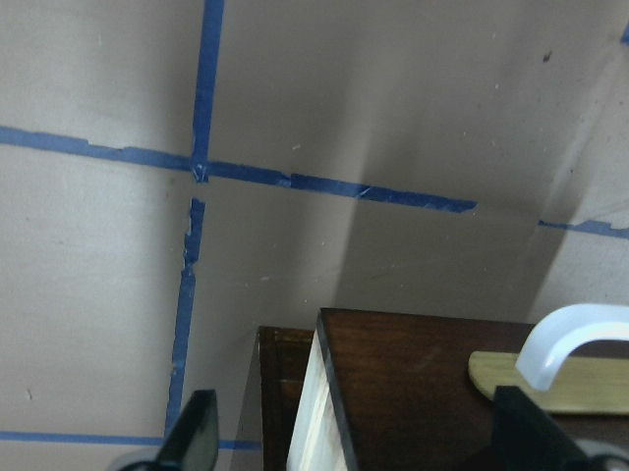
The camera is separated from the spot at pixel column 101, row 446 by 364 millimeters.
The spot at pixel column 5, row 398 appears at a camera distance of 331 millimeters.
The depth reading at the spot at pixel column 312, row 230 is 304 millimeters.
